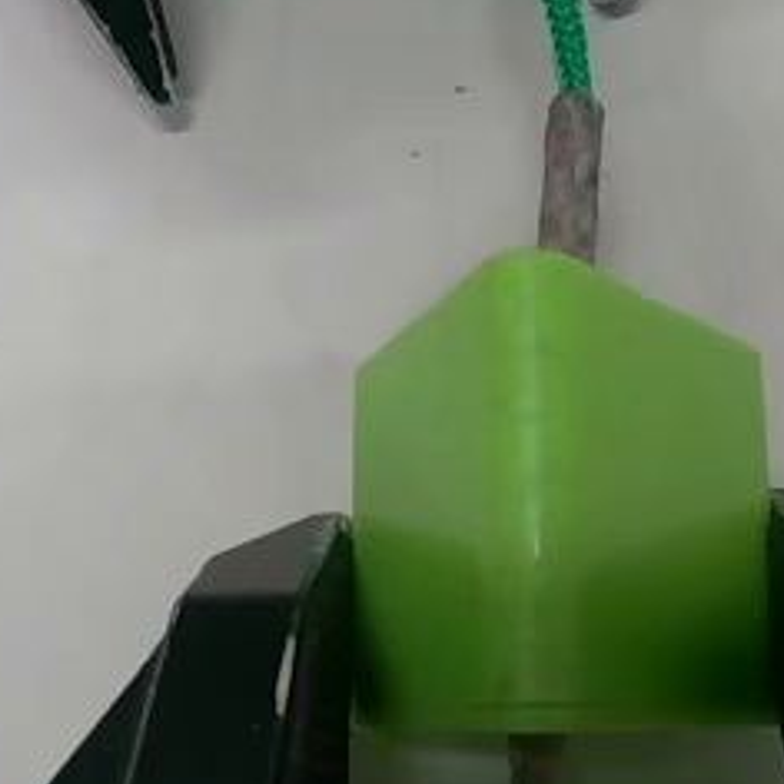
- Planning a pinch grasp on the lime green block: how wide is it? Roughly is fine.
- 3 cm.
